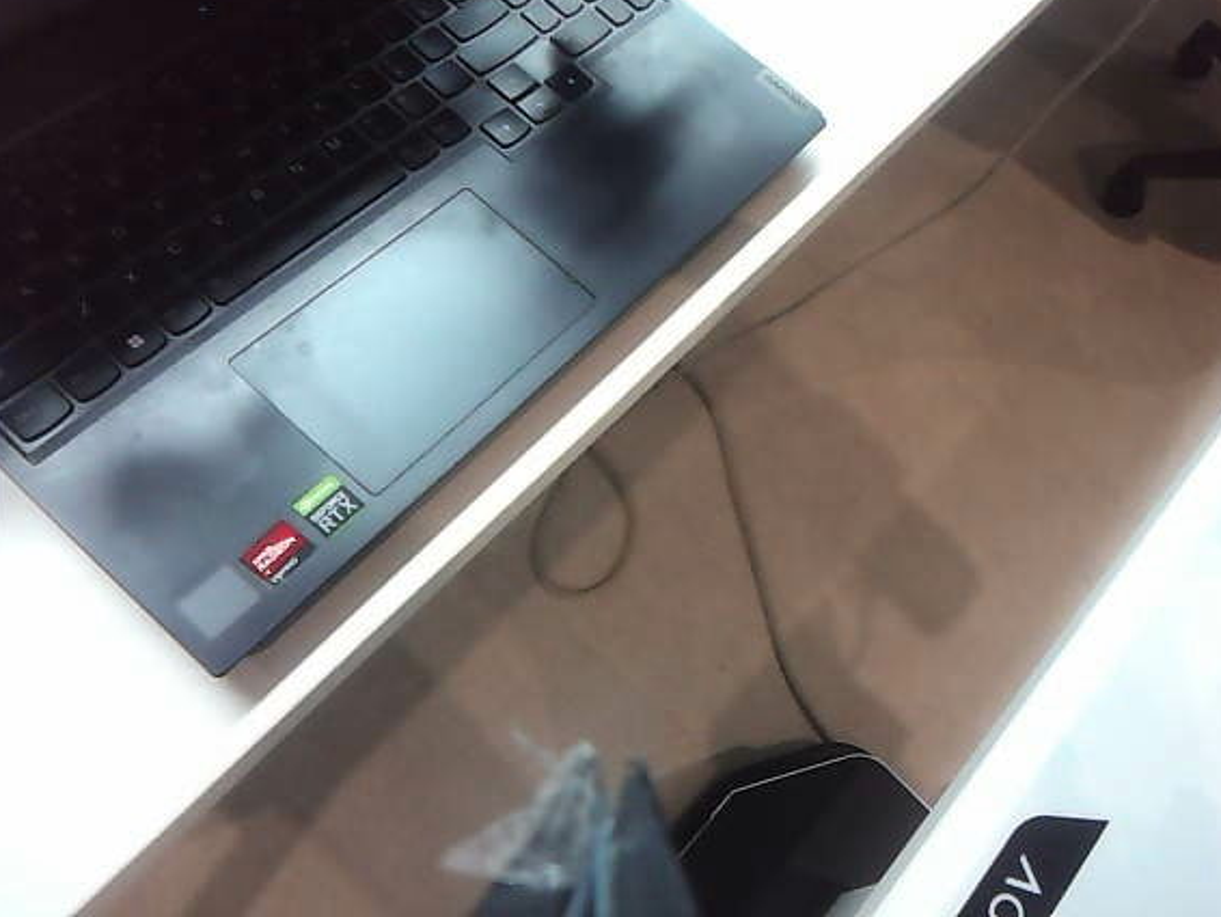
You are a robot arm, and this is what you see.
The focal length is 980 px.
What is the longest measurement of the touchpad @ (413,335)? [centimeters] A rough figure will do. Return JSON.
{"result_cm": 12}

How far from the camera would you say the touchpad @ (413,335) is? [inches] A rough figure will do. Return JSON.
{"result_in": 15}

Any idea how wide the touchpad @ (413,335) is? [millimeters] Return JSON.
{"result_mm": 74}

